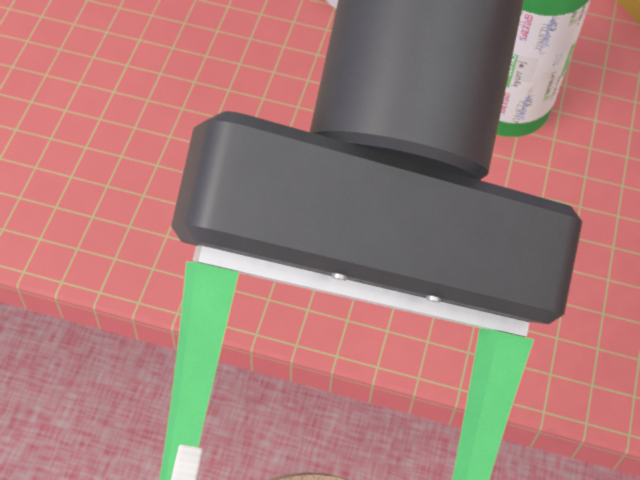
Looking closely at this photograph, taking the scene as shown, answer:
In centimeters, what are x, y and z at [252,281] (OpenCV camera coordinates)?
(-4.0, 2.5, 62.4)

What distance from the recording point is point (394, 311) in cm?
61.7

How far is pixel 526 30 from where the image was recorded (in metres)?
0.60

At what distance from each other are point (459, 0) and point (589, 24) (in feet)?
1.46

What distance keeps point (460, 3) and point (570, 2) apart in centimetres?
27.9

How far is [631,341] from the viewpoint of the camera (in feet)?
2.01

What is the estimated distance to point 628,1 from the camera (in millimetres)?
746

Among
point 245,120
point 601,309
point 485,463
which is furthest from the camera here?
point 601,309

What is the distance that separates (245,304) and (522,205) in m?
0.29

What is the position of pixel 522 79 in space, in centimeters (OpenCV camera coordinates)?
(12.3, -9.8, 63.9)

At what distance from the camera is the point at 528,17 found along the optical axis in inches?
23.49

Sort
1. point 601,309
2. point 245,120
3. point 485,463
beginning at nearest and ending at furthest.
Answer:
1. point 245,120
2. point 485,463
3. point 601,309

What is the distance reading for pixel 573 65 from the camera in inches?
28.46

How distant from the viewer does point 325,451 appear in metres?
1.43

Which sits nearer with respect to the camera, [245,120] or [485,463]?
[245,120]

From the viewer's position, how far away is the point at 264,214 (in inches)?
12.64

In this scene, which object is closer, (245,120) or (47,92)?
(245,120)

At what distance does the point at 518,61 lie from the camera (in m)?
0.63

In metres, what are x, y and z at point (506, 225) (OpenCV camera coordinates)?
(0.062, -0.005, 0.349)

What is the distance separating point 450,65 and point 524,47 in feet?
0.99

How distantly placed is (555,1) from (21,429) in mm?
1071

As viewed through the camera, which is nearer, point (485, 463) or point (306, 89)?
point (485, 463)

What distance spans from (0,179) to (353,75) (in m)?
0.38
